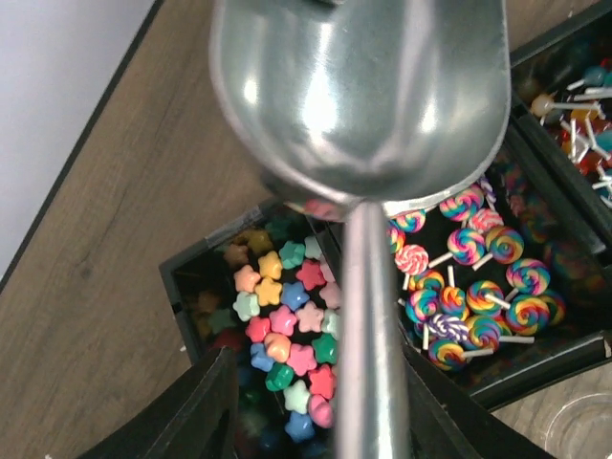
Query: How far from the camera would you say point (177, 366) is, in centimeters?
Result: 33.2
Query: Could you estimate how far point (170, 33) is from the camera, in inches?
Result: 16.1
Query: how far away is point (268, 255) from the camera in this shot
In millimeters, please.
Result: 308
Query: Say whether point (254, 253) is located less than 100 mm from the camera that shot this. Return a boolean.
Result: false
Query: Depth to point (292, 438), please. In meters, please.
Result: 0.277
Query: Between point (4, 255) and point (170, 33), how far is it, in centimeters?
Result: 32.0
